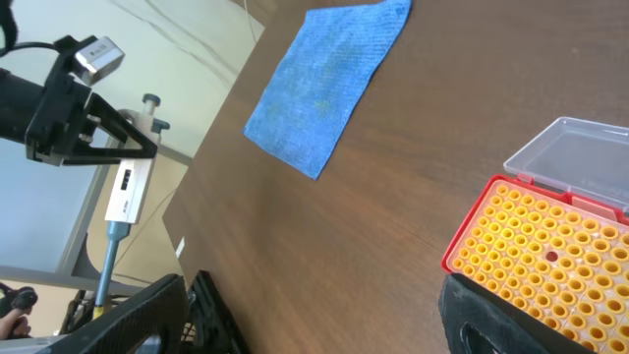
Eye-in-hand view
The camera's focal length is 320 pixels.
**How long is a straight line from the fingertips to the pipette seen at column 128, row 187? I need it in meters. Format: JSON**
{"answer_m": 0.306}

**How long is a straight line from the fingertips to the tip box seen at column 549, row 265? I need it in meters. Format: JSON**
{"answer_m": 0.180}

